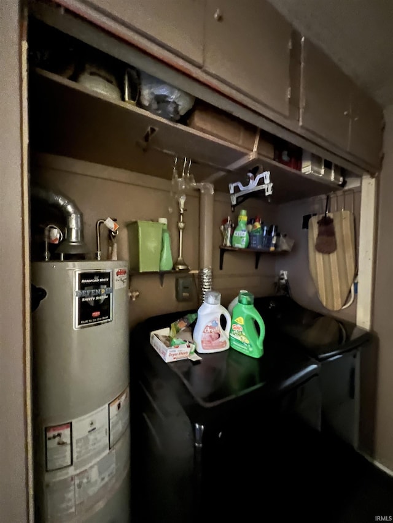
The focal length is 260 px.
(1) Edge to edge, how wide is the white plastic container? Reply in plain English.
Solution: Best guess: 148 mm.
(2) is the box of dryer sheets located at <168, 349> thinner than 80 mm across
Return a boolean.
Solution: false
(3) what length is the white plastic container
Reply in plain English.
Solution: It measures roughly 259 mm.
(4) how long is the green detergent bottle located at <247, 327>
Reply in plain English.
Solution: 277 mm or so.
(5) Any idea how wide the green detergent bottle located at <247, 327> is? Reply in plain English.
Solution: That'd be about 144 mm.
